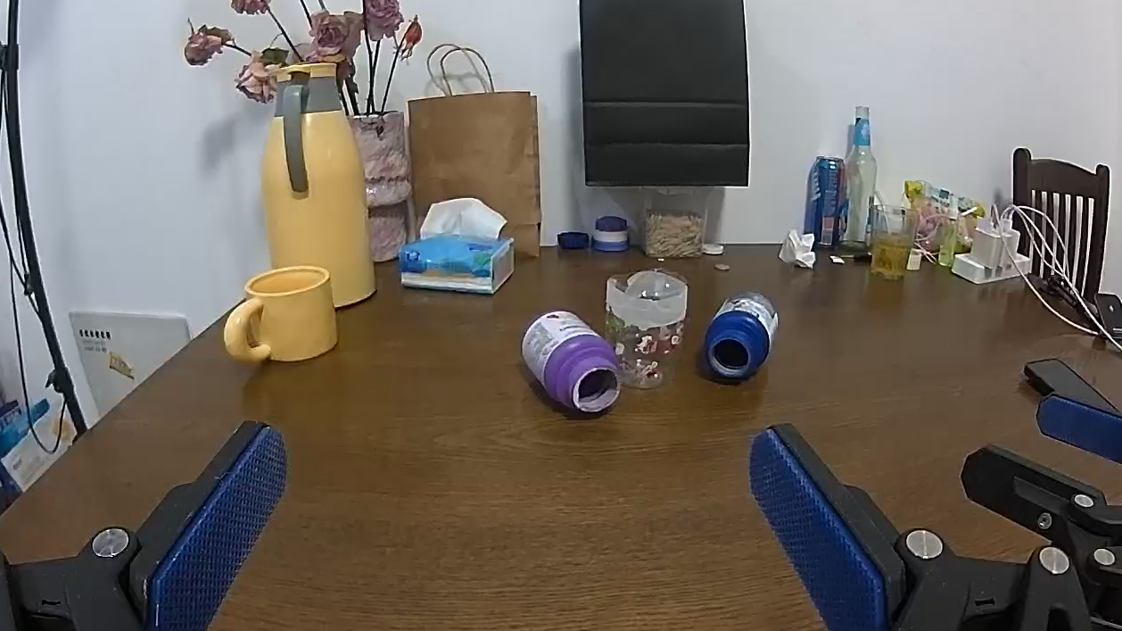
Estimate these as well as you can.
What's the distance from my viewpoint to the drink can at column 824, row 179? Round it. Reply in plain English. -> The range from the camera to the drink can at column 824, row 179 is 86 cm.
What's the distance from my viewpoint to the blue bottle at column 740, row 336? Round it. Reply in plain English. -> The range from the camera to the blue bottle at column 740, row 336 is 45 cm.
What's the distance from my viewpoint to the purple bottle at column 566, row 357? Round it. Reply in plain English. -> The range from the camera to the purple bottle at column 566, row 357 is 42 cm.
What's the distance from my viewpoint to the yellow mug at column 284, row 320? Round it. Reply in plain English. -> The range from the camera to the yellow mug at column 284, row 320 is 52 cm.
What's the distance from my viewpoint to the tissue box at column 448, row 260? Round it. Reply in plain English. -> The range from the camera to the tissue box at column 448, row 260 is 71 cm.
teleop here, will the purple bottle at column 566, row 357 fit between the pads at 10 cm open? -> Yes.
